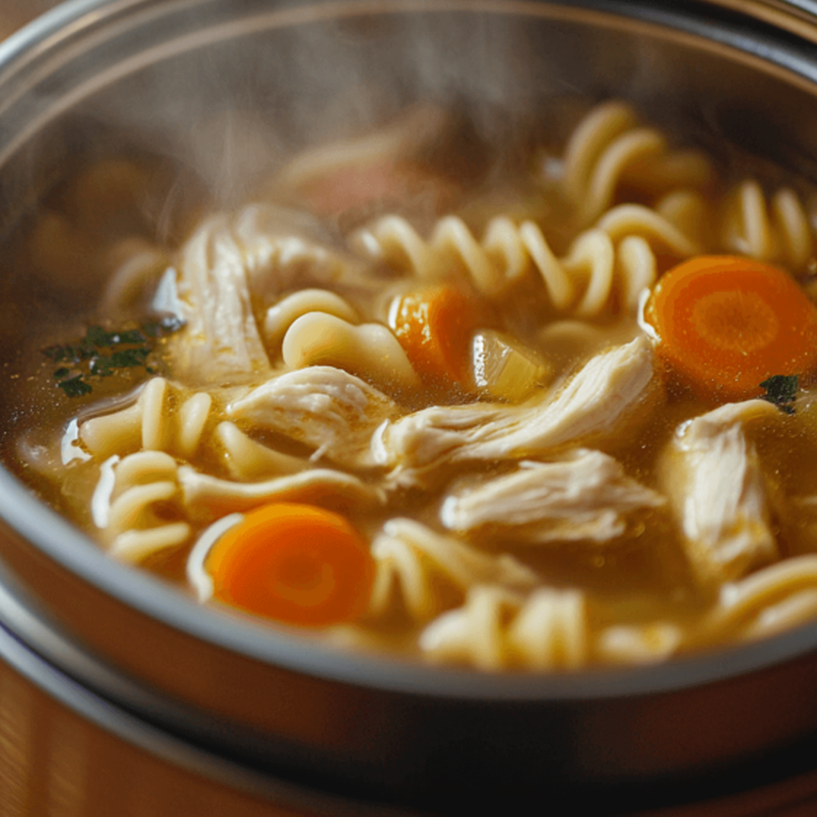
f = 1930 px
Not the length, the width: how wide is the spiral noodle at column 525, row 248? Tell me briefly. About 0.3 inches across.
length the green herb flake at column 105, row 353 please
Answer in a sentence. My estimate is 0.6 inches.
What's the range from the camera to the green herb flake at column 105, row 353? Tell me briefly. Estimated at 8.1 inches.
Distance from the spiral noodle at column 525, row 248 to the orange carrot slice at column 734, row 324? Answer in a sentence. It comes to 1.0 inches.
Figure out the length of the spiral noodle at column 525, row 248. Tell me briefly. 1.5 inches.
